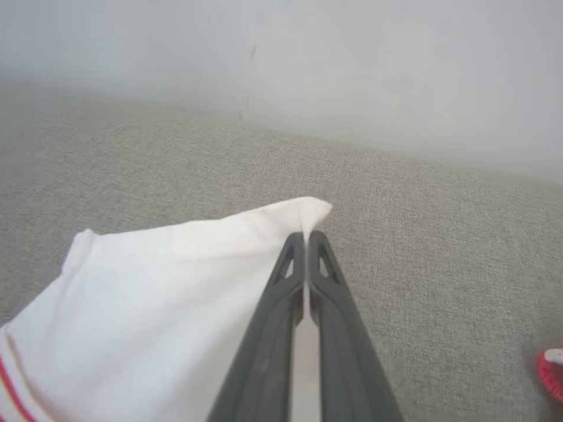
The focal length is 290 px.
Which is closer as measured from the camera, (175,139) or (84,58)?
(175,139)

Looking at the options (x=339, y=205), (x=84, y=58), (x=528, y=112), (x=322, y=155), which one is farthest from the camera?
(x=84, y=58)

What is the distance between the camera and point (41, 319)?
0.497ft

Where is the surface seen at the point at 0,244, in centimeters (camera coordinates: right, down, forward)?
(-17.0, 2.1, 18.9)

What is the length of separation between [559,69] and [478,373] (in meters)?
0.311

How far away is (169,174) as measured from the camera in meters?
0.226

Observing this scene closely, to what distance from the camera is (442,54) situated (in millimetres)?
284

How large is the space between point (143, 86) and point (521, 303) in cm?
48.6

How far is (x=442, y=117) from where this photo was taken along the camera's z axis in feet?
1.082

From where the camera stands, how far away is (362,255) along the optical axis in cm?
17.4

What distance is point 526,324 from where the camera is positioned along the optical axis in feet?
0.466

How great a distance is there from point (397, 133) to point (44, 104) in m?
0.379

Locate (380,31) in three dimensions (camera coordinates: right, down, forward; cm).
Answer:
(9.9, -17.9, 28.9)

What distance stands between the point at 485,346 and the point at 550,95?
296 mm

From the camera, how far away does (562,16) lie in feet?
0.746

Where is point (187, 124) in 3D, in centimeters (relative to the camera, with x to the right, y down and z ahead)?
(-8.3, -7.7, 27.6)

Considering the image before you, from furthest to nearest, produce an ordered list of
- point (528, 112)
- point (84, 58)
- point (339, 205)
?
point (84, 58)
point (528, 112)
point (339, 205)

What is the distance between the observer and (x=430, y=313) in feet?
0.487

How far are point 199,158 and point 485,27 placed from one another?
28.6 centimetres

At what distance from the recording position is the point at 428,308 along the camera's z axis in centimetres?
15.0

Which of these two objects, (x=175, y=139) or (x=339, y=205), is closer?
(x=339, y=205)

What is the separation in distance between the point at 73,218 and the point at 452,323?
9.47 inches

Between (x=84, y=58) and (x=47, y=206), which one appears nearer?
(x=47, y=206)
